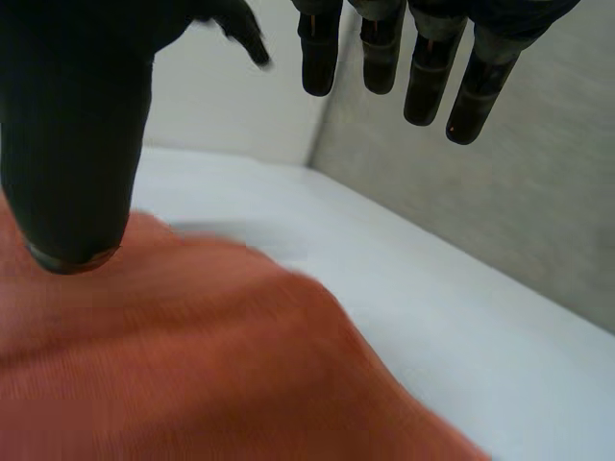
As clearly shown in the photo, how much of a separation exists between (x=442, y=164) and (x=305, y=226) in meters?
0.314

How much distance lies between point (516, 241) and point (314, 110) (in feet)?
1.638

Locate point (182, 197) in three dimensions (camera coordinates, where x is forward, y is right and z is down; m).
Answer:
(0.481, -0.155, -0.038)

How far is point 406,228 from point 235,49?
445mm

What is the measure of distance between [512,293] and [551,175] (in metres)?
0.186

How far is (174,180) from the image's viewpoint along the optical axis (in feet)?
1.755

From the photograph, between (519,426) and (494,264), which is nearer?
(519,426)

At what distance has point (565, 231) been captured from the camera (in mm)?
544

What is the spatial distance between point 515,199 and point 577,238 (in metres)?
0.101

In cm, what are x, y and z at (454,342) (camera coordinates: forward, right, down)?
(35.3, 14.1, 10.8)

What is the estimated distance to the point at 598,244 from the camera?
516 mm

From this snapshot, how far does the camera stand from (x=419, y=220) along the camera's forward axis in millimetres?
717

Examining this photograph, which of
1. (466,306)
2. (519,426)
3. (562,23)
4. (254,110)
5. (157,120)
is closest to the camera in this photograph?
(519,426)

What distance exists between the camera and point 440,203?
68.5 cm

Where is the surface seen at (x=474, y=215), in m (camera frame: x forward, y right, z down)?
(0.640, 0.288, -0.020)

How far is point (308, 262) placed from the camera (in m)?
0.419

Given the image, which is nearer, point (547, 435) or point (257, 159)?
point (547, 435)

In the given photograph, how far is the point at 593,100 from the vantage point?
0.515 metres

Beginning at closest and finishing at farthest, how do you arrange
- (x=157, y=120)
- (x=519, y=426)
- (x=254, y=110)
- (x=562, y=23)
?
(x=519, y=426), (x=562, y=23), (x=157, y=120), (x=254, y=110)

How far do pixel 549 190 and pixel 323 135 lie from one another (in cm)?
49.2

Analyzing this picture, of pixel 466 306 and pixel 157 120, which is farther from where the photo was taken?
pixel 157 120

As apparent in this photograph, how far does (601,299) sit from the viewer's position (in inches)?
20.29

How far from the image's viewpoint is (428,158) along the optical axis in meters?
0.700
